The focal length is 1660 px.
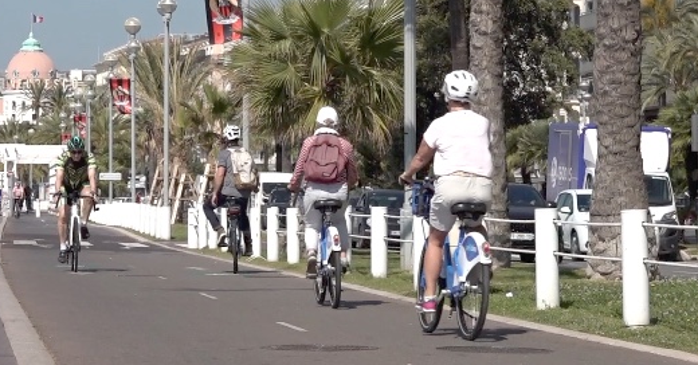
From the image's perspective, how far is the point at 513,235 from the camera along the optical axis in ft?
97.2

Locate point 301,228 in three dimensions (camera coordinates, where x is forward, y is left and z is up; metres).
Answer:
(27.51, 0.79, -0.77)

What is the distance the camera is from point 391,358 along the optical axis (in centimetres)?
1094

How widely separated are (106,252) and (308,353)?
1853cm

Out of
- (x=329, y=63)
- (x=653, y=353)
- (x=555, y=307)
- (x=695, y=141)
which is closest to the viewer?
(x=653, y=353)

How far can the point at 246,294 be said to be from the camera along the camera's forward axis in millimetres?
17455

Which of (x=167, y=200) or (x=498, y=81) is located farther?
(x=167, y=200)

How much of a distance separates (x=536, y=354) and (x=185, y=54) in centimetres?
6930

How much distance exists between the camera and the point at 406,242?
20280 millimetres

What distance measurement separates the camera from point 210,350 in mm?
11340

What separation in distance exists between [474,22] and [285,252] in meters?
7.14

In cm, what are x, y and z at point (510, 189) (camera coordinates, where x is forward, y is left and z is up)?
(3518, -344, -16)

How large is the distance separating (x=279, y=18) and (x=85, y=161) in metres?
9.17

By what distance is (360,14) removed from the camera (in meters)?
29.8

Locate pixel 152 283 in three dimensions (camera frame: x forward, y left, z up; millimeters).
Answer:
(19158, 2264, -1167)

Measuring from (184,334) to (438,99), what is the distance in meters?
51.7

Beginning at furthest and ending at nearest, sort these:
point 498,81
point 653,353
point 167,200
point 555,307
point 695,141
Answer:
1. point 167,200
2. point 695,141
3. point 498,81
4. point 555,307
5. point 653,353

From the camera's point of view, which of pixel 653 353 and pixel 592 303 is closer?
pixel 653 353

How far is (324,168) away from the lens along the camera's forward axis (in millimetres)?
15479

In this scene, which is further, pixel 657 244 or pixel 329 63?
pixel 329 63

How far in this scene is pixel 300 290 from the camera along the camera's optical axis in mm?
18270

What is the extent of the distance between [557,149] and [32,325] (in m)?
34.6

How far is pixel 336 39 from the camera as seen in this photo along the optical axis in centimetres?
2943
